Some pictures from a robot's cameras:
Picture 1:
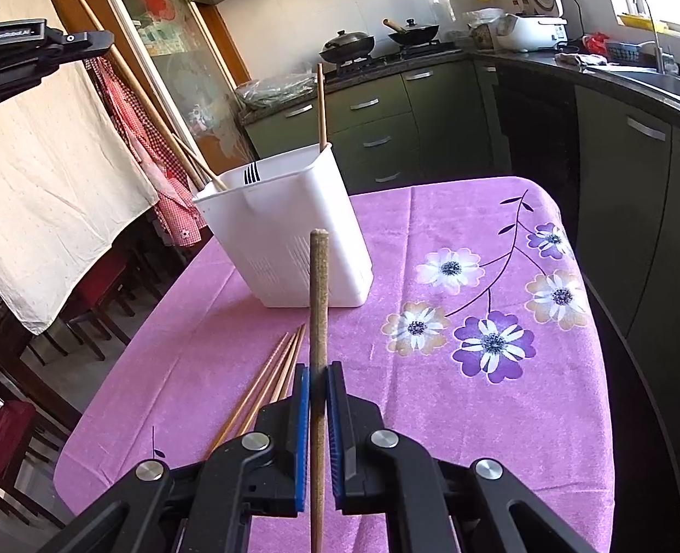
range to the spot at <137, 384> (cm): 36.5
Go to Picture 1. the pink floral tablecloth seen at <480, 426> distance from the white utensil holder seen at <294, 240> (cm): 22.0
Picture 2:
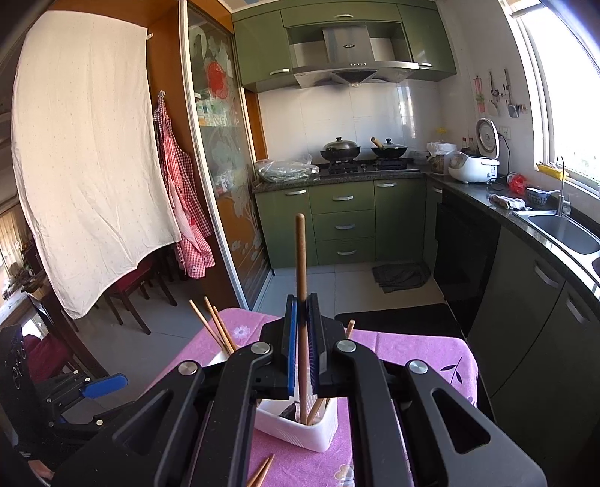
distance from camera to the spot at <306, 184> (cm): 160.1
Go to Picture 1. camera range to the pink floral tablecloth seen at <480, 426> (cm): 20.9
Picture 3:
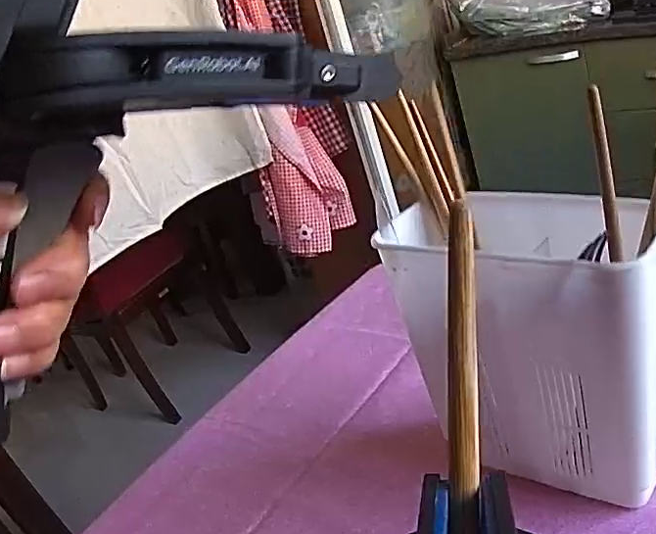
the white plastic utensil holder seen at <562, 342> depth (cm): 24.8
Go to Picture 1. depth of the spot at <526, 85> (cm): 95.4
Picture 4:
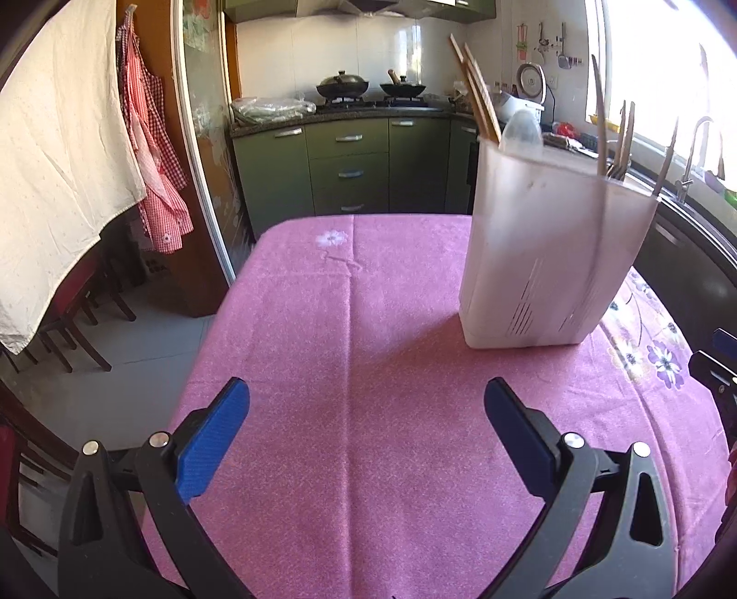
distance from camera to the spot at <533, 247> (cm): 14.9
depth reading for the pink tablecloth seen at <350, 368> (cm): 21.7
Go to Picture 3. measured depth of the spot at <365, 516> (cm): 34.9
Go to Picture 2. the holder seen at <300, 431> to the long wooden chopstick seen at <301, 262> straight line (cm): 16.5
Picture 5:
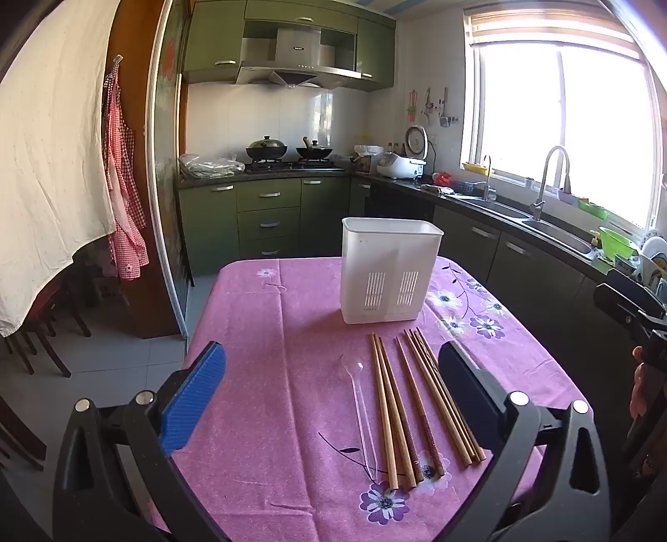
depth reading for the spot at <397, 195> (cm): 143.9
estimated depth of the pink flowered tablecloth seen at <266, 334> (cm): 37.3
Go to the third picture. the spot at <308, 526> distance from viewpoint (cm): 35.7
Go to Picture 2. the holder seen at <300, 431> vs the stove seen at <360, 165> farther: stove
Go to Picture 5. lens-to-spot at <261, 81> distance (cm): 167.4
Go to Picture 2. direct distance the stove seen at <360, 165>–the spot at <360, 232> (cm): 53.8
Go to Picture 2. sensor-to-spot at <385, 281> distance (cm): 168.5
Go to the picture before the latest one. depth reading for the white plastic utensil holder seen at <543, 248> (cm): 14.8
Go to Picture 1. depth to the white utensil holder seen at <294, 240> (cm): 30.3
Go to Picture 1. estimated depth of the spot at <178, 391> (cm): 33.4
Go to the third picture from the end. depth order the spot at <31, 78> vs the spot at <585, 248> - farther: spot at <585, 248>
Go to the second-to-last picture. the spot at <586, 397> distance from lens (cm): 17.4
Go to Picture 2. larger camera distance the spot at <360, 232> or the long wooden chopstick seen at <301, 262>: spot at <360, 232>
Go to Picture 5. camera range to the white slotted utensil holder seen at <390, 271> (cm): 36.1
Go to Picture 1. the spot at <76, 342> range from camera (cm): 207.7
